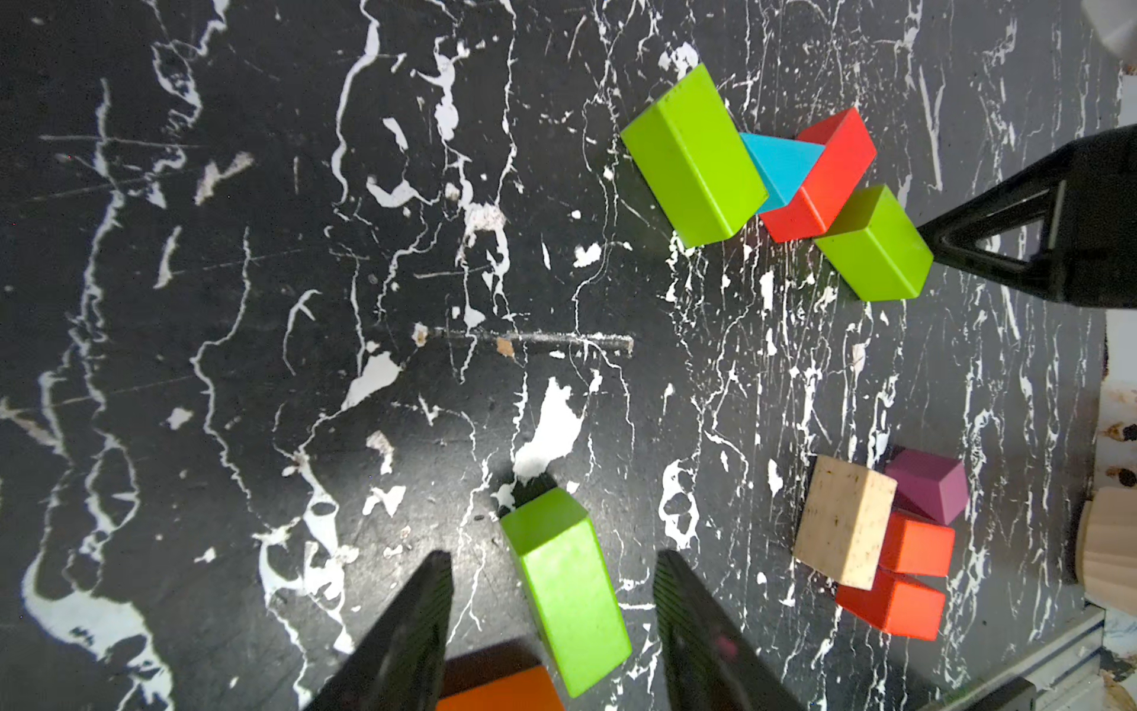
Not the length, the width: how wide is the loose green bar, in cm? Just the number. 3.1
distance camera the loose green bar
(in cm) Just the number. 14.3
